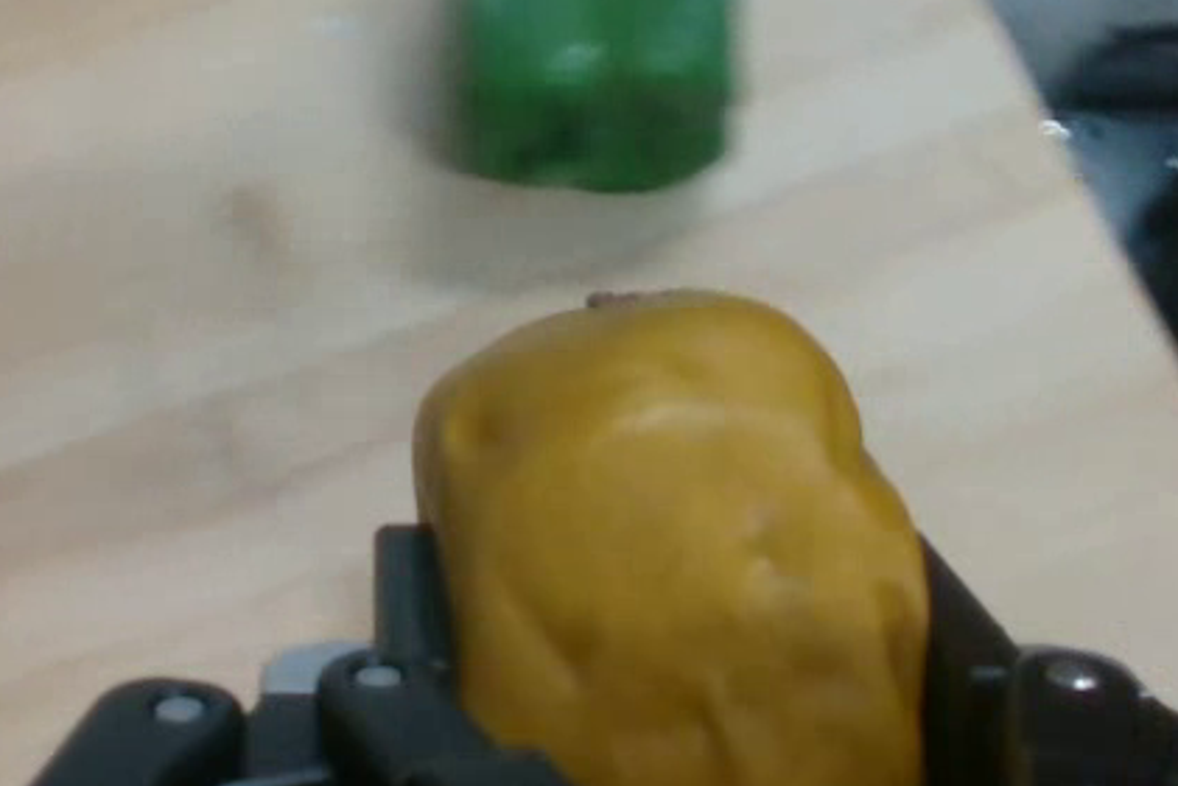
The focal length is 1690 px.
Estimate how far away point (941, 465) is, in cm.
39.1
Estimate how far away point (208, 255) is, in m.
0.412
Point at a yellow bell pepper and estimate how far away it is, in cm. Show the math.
Position in the image: (686, 574)
Edge pixels: (456, 622), (923, 564)
Apparent size = √((923 − 456)² + (622 − 564)²) = 471 px
True size ≈ 4.4 cm
Distance = focal length × true size ÷ apparent size = 1690 × 4.4 ÷ 471 = 15.8 cm
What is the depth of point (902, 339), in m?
0.400
